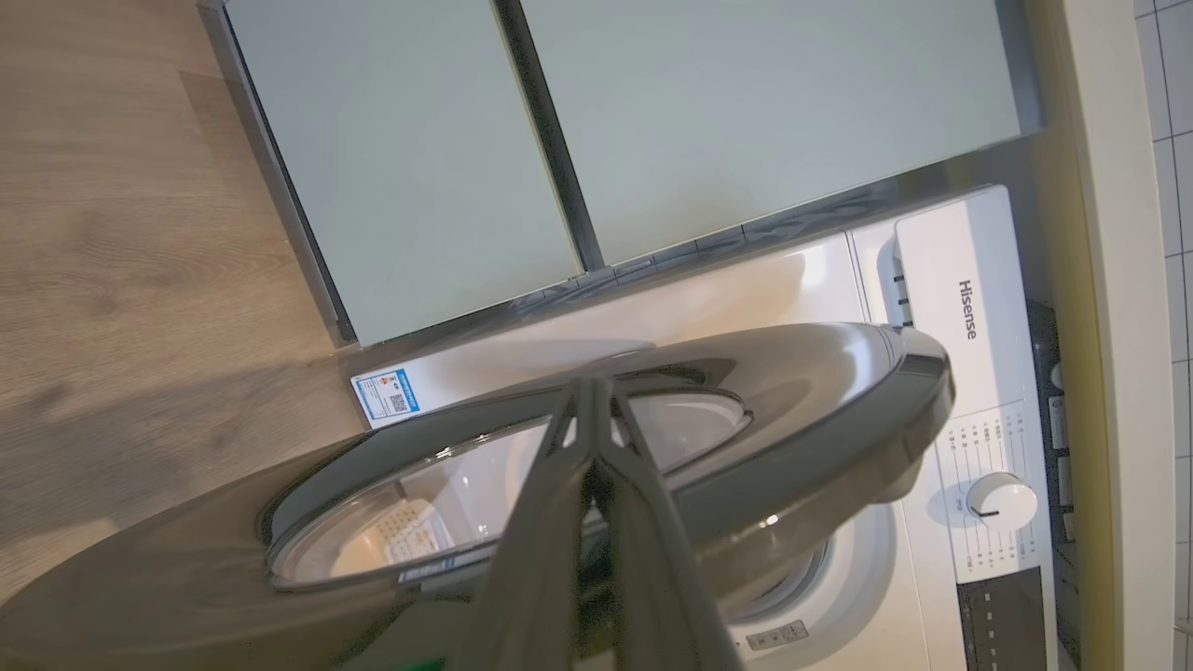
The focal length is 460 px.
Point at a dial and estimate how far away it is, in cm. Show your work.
Pixel: (1002, 499)
Endpoints: (983, 521), (1022, 481)
Span in the image = √((1022 - 983)² + (521 - 481)²) = 56 px
Real span ≈ 5.2 cm
Depth = focal length · real span / span in the image = 460 · 5.2 / 56 = 42.7 cm
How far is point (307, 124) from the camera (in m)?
0.555
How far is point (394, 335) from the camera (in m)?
0.612
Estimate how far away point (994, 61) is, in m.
0.315
